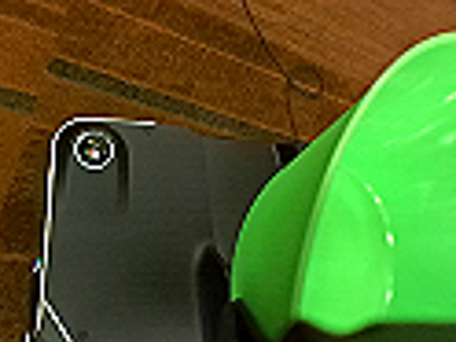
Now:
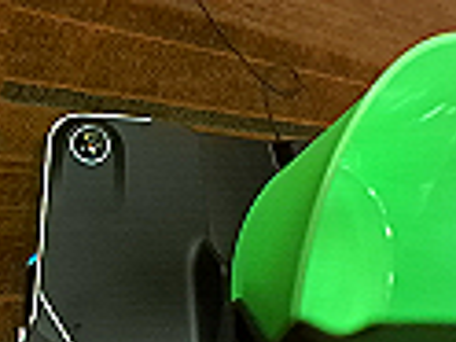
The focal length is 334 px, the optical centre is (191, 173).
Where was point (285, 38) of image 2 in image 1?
[321, 64]
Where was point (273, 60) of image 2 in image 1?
[308, 83]
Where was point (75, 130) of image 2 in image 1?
moved
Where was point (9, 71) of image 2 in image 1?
[59, 49]
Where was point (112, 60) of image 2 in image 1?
[155, 56]
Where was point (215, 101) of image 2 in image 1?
[245, 110]
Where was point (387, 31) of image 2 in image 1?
hidden
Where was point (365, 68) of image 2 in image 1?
hidden
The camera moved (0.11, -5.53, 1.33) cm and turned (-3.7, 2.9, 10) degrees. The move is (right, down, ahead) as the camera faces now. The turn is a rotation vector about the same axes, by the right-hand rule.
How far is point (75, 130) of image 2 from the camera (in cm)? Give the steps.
Match in image 1: it moved, so can't triangulate
Depth by eye ~ 47.5 cm
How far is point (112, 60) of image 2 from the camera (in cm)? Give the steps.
Match in image 1: (155, 56)
Lens distortion: small
Corrected for the turn = (155, 56) rotated by (3.7, -2.9, -10) degrees = (114, 40)
Shift in y = 40 - 60 = -20 px
Pixels from centre = 40 - 173 = -133 px
Depth = (focal length * move down - pixels from centre * move ahead) / shift = (334 * (-5.53) - (-133) * 1.33) / (-20) = (-1847.02 - (-176.89)) / (-20) = -1670.13 / (-20) = 83.5 cm
